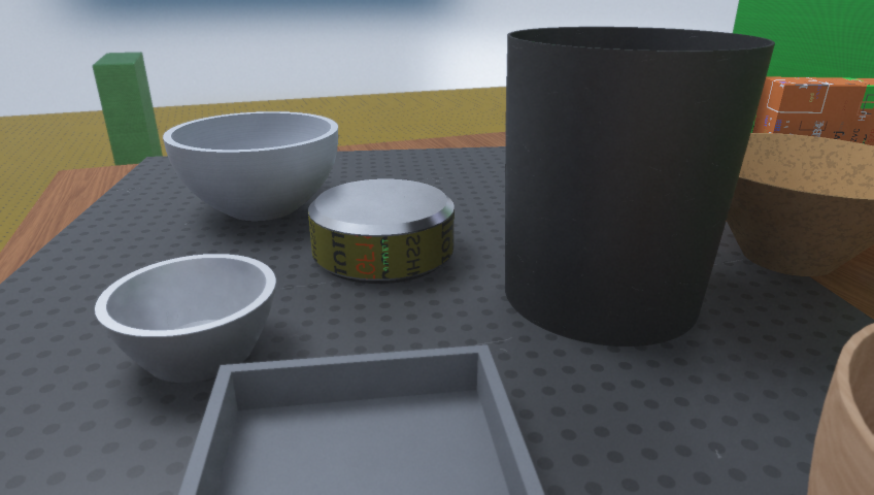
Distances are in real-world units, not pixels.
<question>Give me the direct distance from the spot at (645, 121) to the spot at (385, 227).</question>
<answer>14.2 cm.</answer>
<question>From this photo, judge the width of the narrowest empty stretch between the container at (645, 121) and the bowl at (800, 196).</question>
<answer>1.6 cm.</answer>
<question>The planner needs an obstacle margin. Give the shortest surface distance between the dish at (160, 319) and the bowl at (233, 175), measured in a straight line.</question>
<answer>8.9 cm.</answer>
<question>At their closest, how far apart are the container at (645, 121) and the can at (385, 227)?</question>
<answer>3.4 cm.</answer>
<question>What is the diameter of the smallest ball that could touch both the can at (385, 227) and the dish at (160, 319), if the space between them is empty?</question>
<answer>4.8 cm.</answer>
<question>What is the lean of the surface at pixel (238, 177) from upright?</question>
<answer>14 deg.</answer>
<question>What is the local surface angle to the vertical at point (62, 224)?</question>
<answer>89 deg.</answer>
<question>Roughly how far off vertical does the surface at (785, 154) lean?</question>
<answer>33 deg.</answer>
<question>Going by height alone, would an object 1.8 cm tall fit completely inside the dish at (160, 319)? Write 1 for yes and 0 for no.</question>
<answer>1</answer>
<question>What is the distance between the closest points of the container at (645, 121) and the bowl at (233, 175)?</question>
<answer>13.6 cm.</answer>
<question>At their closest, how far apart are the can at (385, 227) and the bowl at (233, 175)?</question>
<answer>2.4 cm.</answer>
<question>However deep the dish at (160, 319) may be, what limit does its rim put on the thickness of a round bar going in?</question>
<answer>6.4 cm.</answer>
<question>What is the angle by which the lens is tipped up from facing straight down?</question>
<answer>65 deg.</answer>
